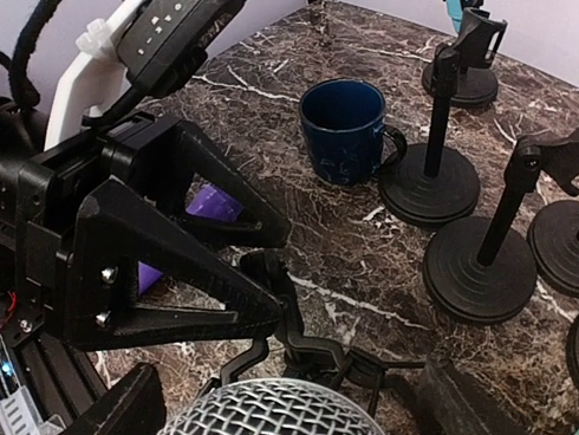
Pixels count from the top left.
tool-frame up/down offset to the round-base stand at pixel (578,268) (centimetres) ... 12.0 down
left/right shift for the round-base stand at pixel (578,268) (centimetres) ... 26.8 right
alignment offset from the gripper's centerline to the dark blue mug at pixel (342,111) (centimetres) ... 5.6 right / 3.6 down
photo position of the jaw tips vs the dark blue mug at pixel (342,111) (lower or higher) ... lower
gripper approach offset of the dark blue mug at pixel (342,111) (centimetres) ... 37.7
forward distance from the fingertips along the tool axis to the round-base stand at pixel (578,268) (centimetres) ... 18.1
